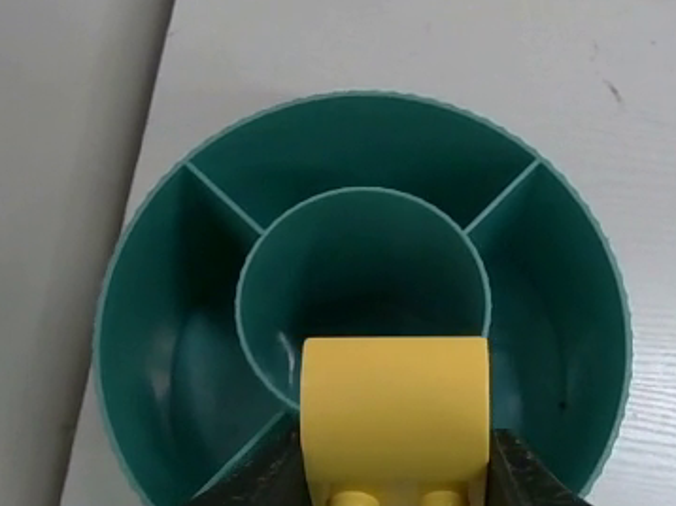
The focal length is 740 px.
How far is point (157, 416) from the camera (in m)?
0.227
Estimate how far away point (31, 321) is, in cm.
29.6
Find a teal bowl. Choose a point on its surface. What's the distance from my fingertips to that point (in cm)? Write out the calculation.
Where the fingertips would meet: pixel (397, 444), depth ≈ 14.9 cm
Teal bowl: pixel (352, 212), depth ≈ 20.0 cm
Forward = object depth − fingertip depth = 20.0 − 14.9 = 5.1 cm
Right of the fingertips ≈ -1.4 cm
Down from the fingertips ≈ -5.7 cm
Distance = √(forward² + right² + down²) = √(5.1² + (-1.4)² + (-5.7)²) = 7.8 cm
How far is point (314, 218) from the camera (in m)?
0.195
